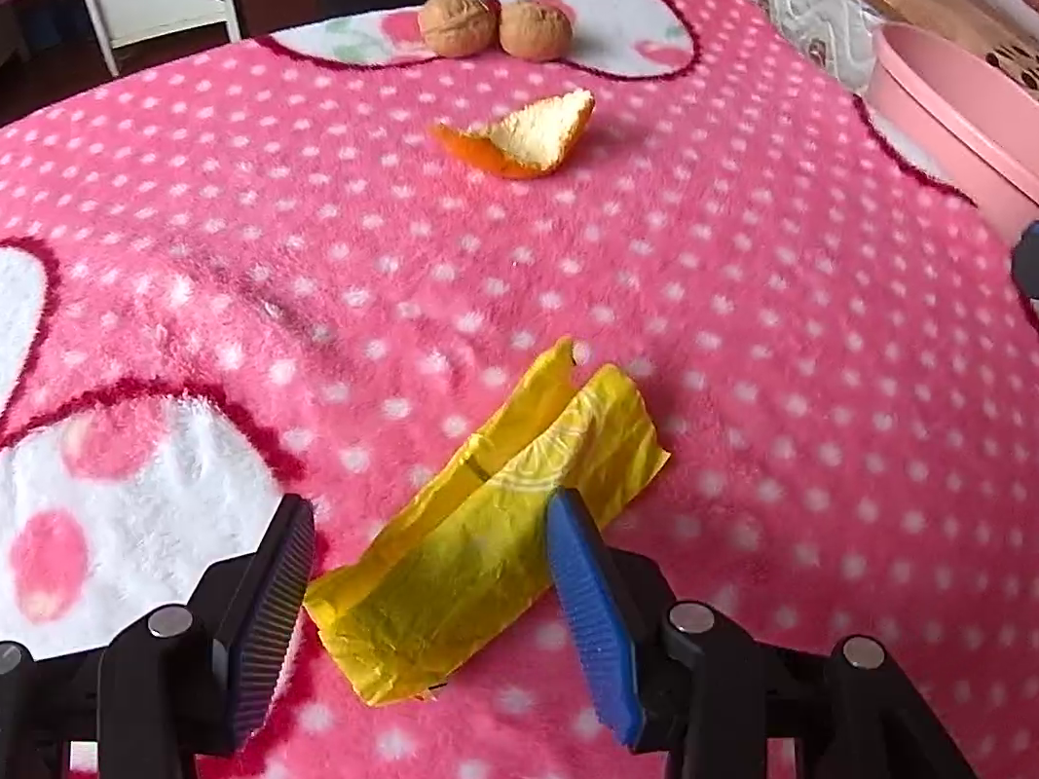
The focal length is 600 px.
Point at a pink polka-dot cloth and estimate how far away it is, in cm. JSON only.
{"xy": [253, 225], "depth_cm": 20.6}
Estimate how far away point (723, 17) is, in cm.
30.7
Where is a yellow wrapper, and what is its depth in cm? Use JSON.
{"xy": [459, 564], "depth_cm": 11.8}
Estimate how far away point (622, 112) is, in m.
0.25
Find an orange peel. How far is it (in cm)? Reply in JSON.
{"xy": [529, 142], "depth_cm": 22.2}
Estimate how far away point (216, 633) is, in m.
0.07
